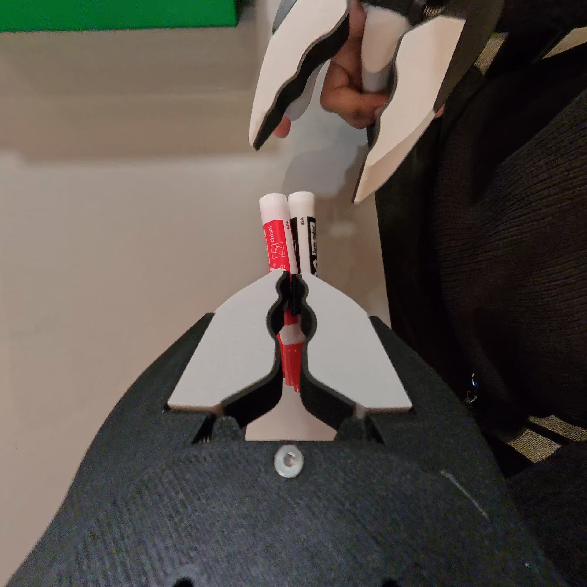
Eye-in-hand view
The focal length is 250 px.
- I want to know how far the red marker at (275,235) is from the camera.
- about 0.151 meters
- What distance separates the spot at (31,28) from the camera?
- about 0.247 meters
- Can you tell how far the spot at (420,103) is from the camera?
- about 0.126 meters
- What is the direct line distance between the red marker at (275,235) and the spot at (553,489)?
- about 0.297 meters
